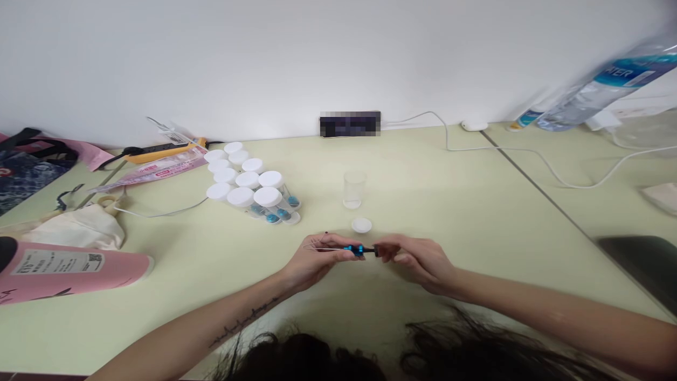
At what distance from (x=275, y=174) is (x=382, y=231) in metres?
0.226

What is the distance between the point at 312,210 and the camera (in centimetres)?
34.6

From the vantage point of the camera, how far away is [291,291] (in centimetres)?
23.4

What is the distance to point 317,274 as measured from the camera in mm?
244

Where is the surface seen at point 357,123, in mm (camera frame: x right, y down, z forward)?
(47, -230, 440)

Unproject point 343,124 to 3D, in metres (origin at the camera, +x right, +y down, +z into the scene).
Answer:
(0.012, -0.225, 0.434)

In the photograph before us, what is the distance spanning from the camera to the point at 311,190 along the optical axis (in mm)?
372

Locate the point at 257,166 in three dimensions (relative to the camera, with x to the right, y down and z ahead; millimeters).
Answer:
(-125, -49, 251)

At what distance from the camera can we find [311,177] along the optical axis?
39.2 cm

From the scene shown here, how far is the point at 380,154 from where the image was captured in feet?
1.397

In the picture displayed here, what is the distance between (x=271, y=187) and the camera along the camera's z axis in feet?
0.726

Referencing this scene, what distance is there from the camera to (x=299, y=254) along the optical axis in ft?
0.816

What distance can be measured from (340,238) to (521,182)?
0.399 metres

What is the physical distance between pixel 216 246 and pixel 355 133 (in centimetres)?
45.3

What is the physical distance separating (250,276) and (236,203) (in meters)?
0.189

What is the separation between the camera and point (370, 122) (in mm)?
445
